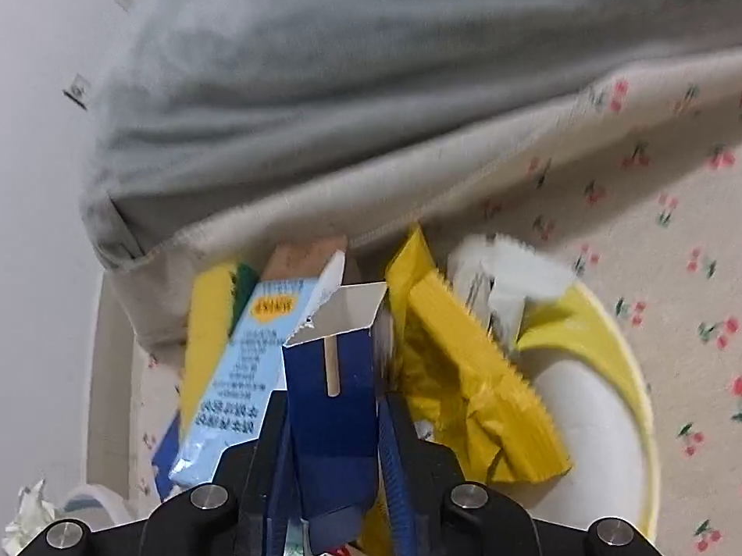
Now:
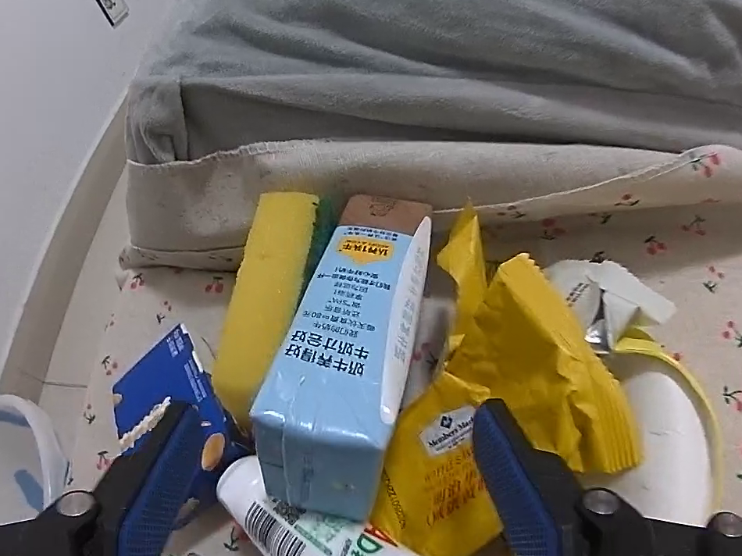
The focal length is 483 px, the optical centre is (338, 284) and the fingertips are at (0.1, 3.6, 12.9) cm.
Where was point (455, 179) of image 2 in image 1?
[358, 207]
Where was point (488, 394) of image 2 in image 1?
[437, 409]
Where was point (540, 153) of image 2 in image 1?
[431, 151]
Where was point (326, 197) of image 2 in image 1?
[248, 261]
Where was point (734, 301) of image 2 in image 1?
[696, 225]
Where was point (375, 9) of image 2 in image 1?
[237, 75]
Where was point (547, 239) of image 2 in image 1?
[489, 219]
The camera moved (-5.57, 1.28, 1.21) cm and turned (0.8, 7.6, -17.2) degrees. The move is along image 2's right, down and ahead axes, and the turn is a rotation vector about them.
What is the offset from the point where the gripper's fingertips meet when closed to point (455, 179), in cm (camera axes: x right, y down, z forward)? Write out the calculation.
Match in image 1: (358, 207)
Lens distortion: small
Without the rotation = (358, 207) rotated by (-0.8, -7.6, 17.2) degrees = (316, 214)
Disparity in x = 316 − 455 = -139 px
Pixels from centre = 316 − 338 = -22 px
Depth = (focal length × move right − pixels from centre × move ahead) / disparity = (483 × (-5.57) − (-22) × 1.21) / (-139) = (-2690.31 − (-26.62)) / (-139) = -2663.69 / (-139) = 19.2 cm
Right of the camera ≈ 4.8 cm
Down from the camera ≈ -4.3 cm
From the fingertips = (right, down, depth) − fingertips = (4.8, -4.3, 19.2) − (0.1, 3.6, 12.9) = (4.7, -7.9, 6.3) cm
If I closed now, would that point be between the fingertips? no
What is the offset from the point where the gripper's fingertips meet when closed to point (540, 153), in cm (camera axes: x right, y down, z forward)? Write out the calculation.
Match in image 1: (431, 151)
Lens distortion: too large to triangulate
Depth by eye ≈ 18.0 cm
Right of the camera ≈ 8.2 cm
Down from the camera ≈ -5.3 cm
From the fingertips = (right, down, depth) − fingertips = (8.2, -5.3, 18.0) − (0.1, 3.6, 12.9) = (8.1, -8.9, 5.1) cm
If I closed now, would that point be between the fingertips? no
